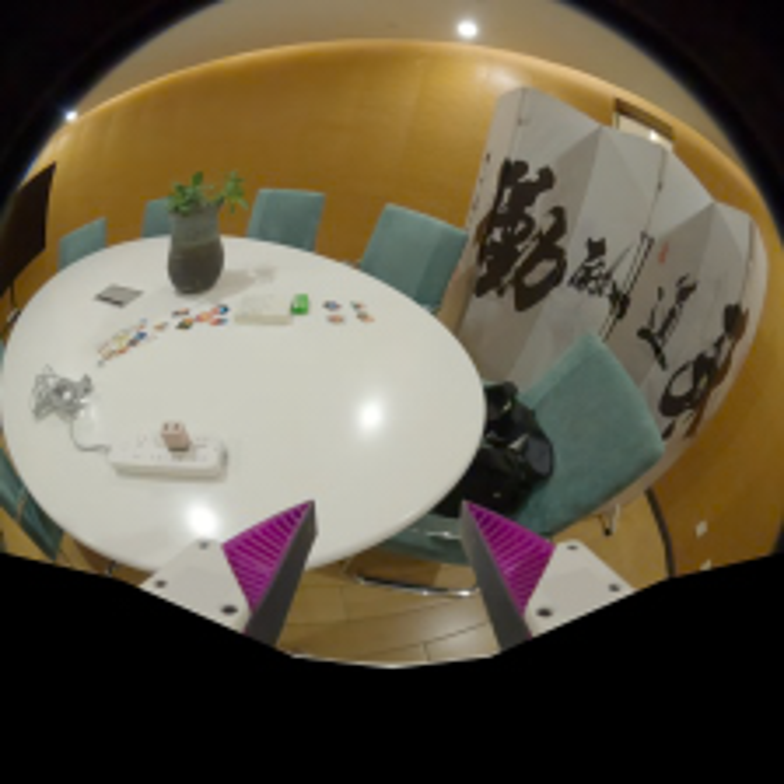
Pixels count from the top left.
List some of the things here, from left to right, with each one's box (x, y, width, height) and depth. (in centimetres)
white power strip: [108, 434, 116, 42], 36.4 cm
dark gray vase: [168, 203, 56, 91], 68.8 cm
green plant: [168, 172, 80, 42], 56.6 cm
teal chair: [248, 189, 78, 63], 149.8 cm
green box: [290, 294, 18, 21], 79.3 cm
teal chair: [346, 332, 319, 263], 57.6 cm
teal chair: [360, 203, 109, 109], 130.3 cm
black backpack: [434, 382, 119, 136], 68.4 cm

